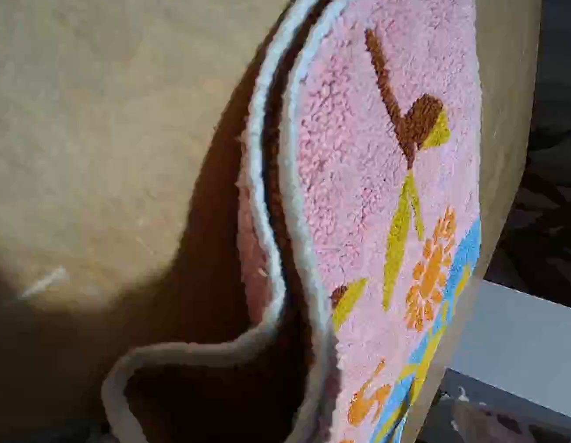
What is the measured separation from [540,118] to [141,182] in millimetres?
1411

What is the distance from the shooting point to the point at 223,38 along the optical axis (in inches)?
4.10

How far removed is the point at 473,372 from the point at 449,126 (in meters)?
0.702

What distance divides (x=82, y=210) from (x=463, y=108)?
0.217m

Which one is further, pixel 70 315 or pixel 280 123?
pixel 280 123

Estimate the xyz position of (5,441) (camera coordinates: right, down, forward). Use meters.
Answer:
(-0.058, 0.043, 0.078)

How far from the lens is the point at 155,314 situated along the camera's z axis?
0.107 m

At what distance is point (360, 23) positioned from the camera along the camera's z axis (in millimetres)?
132

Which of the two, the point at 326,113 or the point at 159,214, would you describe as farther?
the point at 326,113

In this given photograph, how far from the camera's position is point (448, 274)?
0.339 meters

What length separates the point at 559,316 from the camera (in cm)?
76.4

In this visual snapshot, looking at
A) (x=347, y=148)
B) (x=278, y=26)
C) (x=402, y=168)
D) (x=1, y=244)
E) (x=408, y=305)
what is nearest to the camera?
(x=1, y=244)

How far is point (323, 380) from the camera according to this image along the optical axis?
8.5 centimetres

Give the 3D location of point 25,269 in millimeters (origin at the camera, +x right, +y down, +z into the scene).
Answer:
(-49, 8, 78)

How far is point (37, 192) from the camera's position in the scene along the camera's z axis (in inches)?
3.03

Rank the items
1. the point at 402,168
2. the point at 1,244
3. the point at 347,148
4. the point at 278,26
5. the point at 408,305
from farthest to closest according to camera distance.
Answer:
the point at 408,305 > the point at 402,168 > the point at 347,148 > the point at 278,26 > the point at 1,244

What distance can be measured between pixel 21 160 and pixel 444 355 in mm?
576

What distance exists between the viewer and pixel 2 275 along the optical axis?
74 mm

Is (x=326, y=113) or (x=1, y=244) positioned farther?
(x=326, y=113)

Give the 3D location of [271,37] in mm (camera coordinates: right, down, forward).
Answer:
(-4, -49, 117)

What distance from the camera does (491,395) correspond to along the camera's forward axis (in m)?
0.793

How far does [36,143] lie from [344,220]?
10.6cm

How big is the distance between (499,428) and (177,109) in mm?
99
